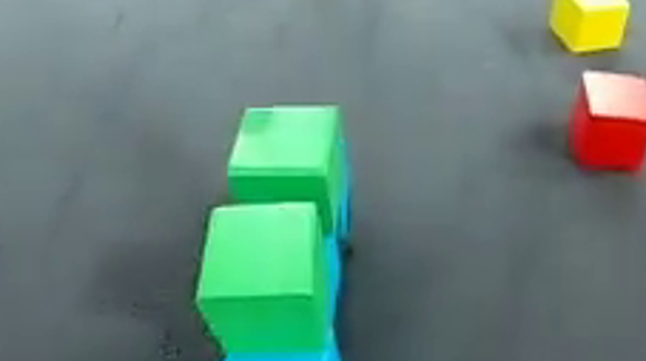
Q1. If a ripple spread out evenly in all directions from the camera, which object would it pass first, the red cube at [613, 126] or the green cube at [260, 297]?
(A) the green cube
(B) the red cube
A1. A

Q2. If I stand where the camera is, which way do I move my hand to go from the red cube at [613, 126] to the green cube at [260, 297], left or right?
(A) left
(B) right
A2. A

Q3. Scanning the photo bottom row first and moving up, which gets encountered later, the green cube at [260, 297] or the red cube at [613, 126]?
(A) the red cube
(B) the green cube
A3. A

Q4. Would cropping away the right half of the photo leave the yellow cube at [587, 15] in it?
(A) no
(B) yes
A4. A

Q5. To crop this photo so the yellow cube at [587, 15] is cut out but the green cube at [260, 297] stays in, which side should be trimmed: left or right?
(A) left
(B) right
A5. B

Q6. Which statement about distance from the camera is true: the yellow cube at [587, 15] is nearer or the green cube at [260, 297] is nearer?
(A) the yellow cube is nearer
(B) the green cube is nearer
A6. B

